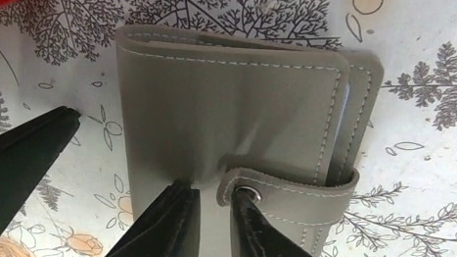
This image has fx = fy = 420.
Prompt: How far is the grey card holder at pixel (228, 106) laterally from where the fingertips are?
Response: From here, 0.2 inches to the right.

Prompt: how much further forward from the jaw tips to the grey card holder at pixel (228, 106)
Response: The grey card holder at pixel (228, 106): 0.8 inches.

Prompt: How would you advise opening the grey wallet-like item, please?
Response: Gently unfasten the strap first.

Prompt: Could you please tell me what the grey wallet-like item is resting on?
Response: It is resting on a pale surface printed with plants and flowers.

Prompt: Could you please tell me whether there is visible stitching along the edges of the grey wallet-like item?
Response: Yes, there is light stitching along its edges.

